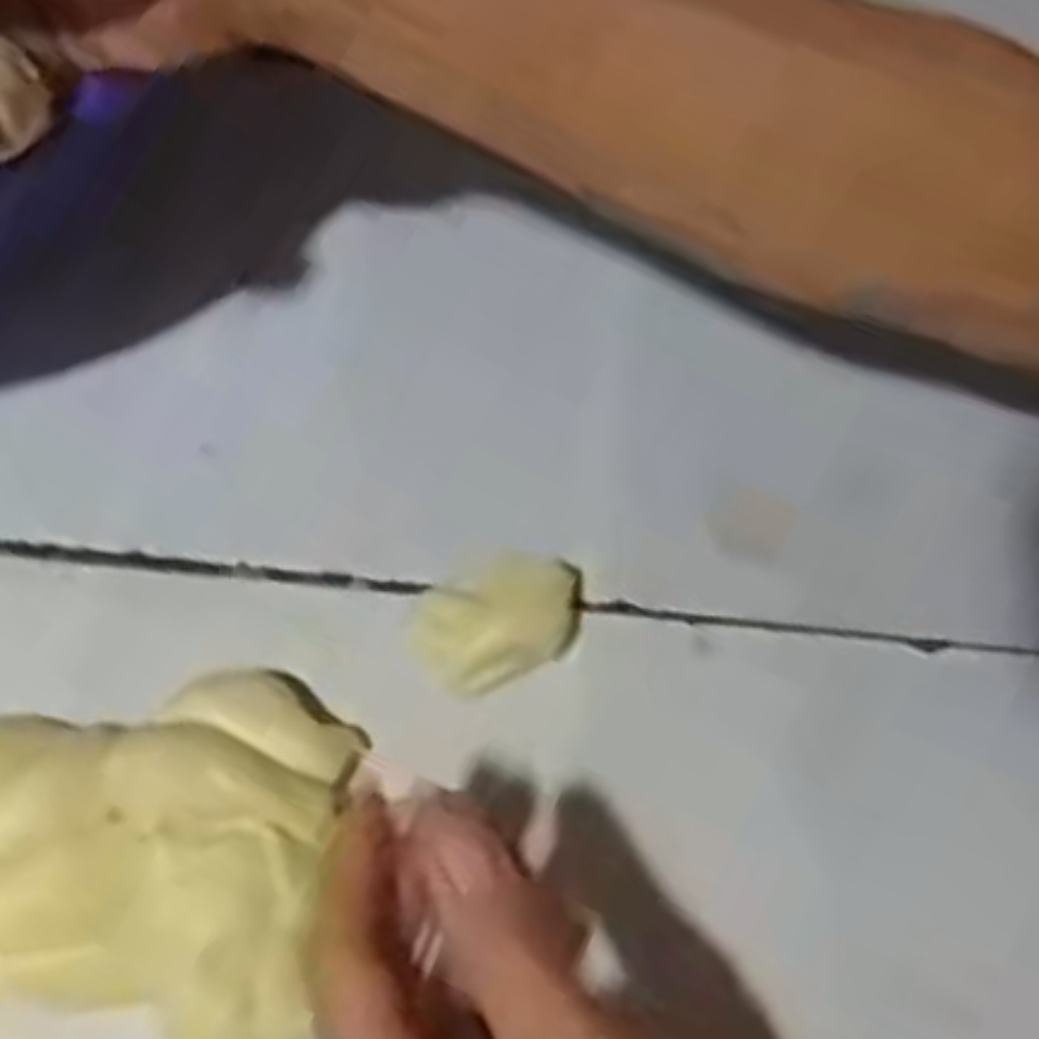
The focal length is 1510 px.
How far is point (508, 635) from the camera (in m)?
0.477
